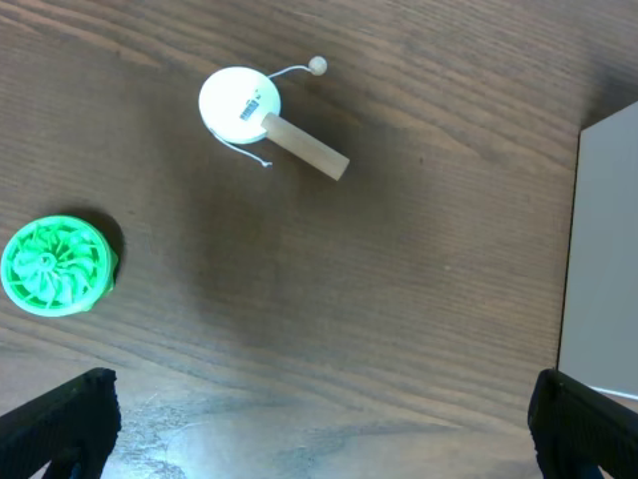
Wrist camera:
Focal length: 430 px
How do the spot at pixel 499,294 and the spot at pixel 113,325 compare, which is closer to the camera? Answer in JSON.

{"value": "spot at pixel 113,325"}

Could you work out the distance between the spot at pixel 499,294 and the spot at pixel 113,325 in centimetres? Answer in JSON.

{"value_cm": 24.1}

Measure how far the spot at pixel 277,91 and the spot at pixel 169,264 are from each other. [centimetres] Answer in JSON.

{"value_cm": 13.0}

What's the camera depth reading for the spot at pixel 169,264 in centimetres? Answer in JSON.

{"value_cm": 25.1}

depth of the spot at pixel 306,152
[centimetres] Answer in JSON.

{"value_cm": 26.3}

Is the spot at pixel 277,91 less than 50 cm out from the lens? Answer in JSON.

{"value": true}

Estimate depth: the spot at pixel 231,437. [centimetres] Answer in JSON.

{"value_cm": 24.1}

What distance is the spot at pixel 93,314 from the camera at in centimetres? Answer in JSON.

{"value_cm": 23.8}

